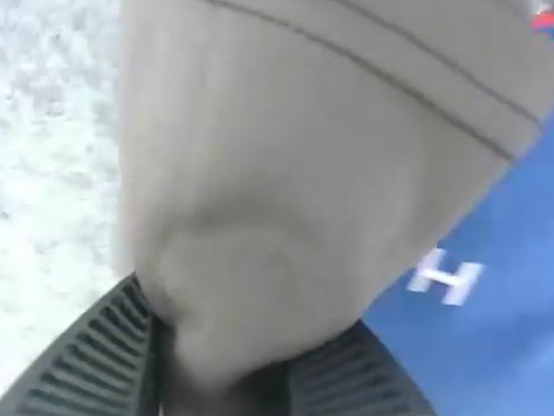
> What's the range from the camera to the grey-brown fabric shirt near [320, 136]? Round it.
5 in.
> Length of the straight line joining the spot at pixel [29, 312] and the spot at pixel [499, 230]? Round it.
8 in.
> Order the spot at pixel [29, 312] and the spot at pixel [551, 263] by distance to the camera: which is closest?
The spot at pixel [551, 263].
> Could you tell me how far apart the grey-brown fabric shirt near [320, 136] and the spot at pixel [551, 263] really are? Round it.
4 in.
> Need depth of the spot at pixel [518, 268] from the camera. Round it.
8 in.
